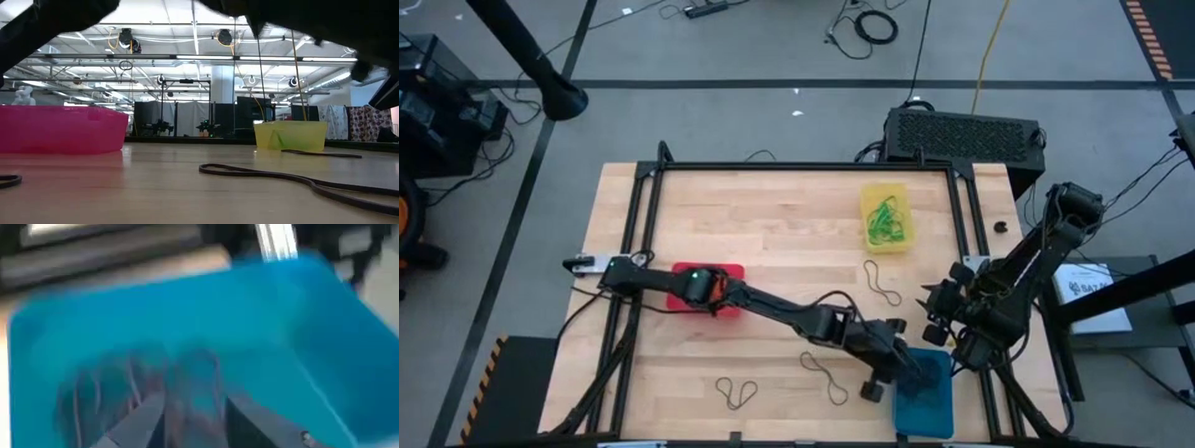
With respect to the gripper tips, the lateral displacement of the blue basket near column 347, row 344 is ten centimetres to the right.
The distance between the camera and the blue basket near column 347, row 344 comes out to twenty centimetres.
